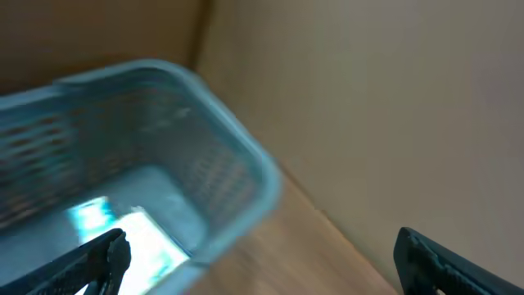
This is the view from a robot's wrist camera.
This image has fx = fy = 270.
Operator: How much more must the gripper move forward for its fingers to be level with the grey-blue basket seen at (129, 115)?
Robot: 36.5 centimetres
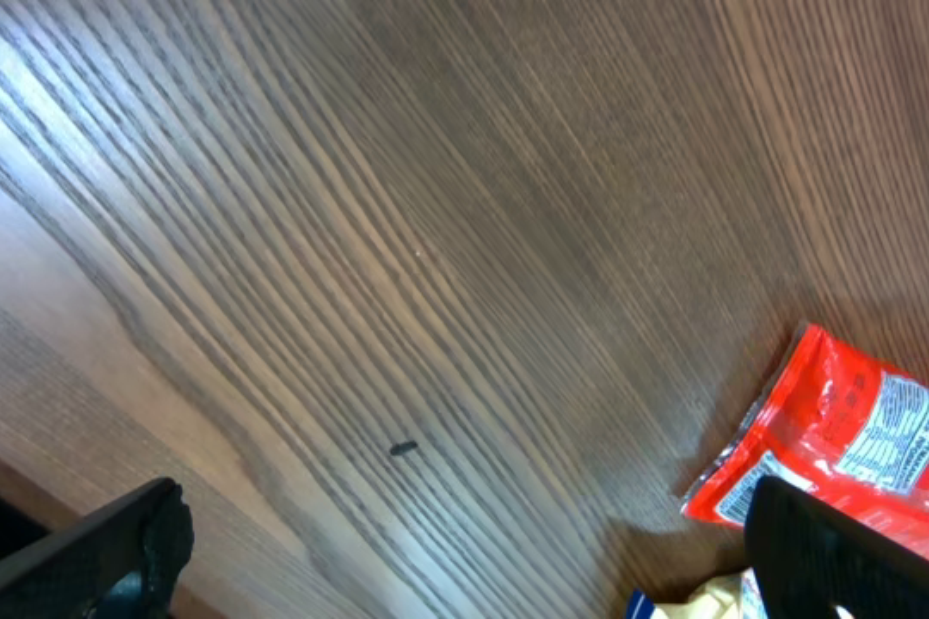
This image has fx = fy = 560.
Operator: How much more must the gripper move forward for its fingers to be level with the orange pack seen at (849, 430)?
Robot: 12.1 centimetres
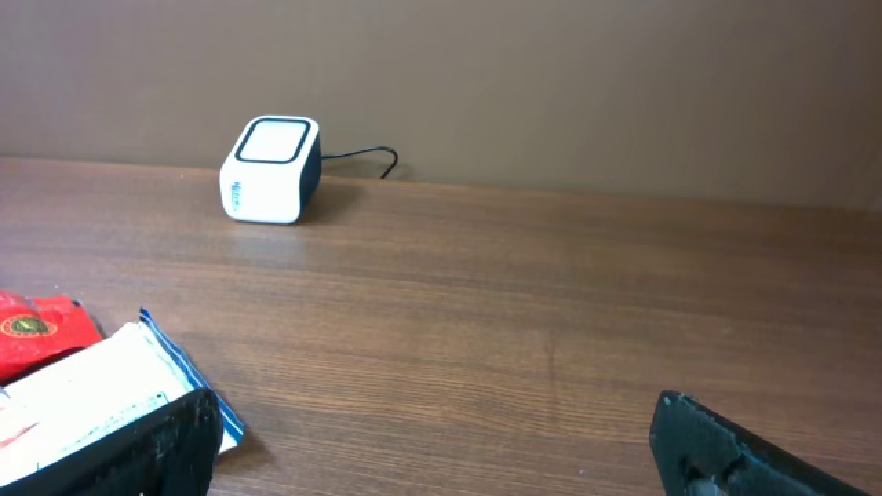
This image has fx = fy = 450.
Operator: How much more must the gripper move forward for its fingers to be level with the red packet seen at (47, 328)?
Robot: 18.0 centimetres
